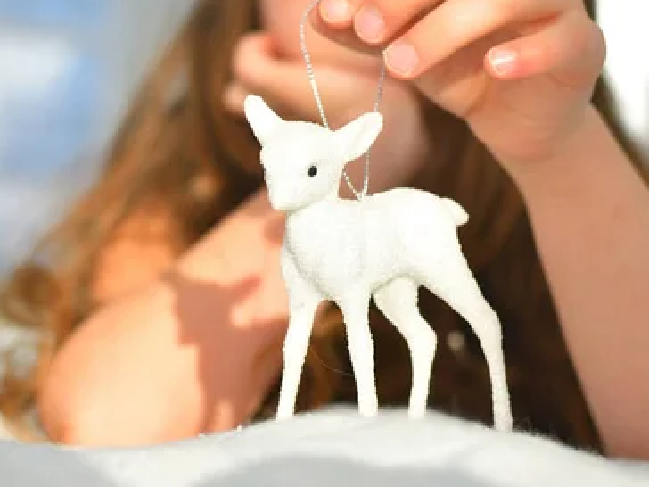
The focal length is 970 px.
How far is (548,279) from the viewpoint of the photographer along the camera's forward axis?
1.48 ft

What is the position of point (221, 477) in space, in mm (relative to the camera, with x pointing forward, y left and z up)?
(261, 27, -62)

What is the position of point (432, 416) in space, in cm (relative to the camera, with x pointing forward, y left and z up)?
(33, -4, -6)

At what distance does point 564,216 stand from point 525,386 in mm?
92

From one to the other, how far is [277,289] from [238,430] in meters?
0.16

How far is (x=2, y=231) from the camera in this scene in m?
2.39

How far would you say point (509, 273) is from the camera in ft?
1.47

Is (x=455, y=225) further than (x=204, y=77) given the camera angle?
No

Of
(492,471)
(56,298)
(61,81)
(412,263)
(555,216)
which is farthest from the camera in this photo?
(61,81)

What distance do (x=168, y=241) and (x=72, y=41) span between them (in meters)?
2.01

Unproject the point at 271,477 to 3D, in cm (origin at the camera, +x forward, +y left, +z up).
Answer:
(26, 1, -6)

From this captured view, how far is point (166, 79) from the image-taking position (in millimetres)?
831

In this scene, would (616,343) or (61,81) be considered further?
(61,81)

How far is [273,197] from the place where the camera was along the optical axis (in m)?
0.32

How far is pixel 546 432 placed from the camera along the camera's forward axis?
373mm

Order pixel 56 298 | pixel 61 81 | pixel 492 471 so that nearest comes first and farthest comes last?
pixel 492 471
pixel 56 298
pixel 61 81

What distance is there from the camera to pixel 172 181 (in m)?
0.76

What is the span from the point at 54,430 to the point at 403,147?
24 cm

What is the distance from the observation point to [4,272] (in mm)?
862

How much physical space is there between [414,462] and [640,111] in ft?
4.23

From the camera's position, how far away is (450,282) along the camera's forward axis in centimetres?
34

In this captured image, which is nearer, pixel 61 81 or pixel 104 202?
pixel 104 202

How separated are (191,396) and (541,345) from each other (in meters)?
0.18
